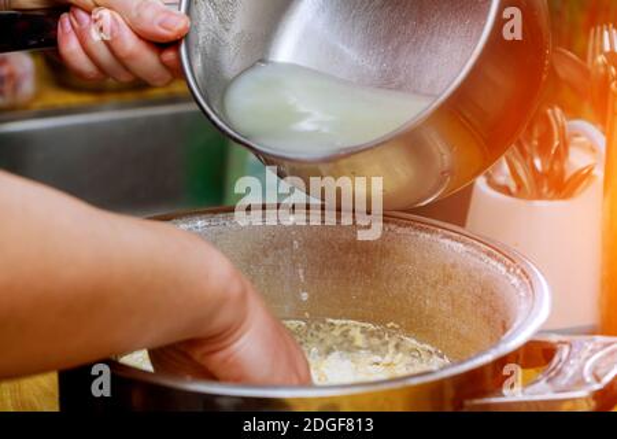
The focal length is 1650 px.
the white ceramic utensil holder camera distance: 4.4 feet
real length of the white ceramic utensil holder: 0.5 feet
